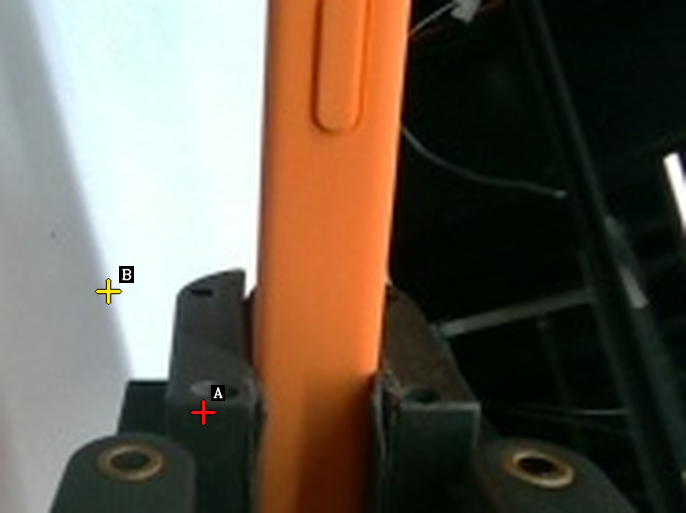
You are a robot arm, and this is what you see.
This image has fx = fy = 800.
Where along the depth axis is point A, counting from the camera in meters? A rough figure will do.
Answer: 0.07 metres.
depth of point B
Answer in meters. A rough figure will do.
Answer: Depth: 0.21 metres.
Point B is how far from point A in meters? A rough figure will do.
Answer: Looks like 0.15 metres.
